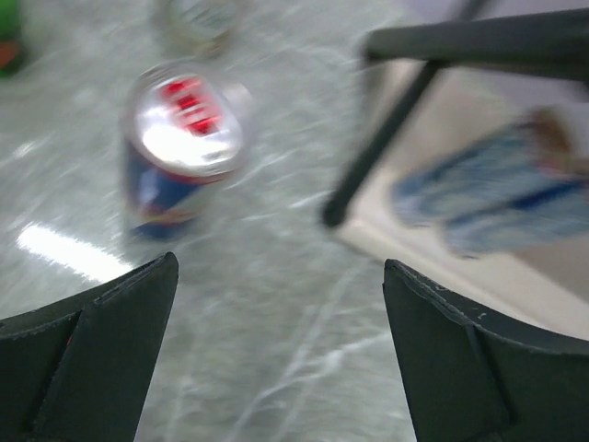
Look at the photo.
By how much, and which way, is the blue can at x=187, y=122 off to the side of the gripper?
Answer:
0.037 m to the left.
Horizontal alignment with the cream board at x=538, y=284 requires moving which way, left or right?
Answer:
Right.
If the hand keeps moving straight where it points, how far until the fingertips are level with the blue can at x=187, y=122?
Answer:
About 0.040 m.
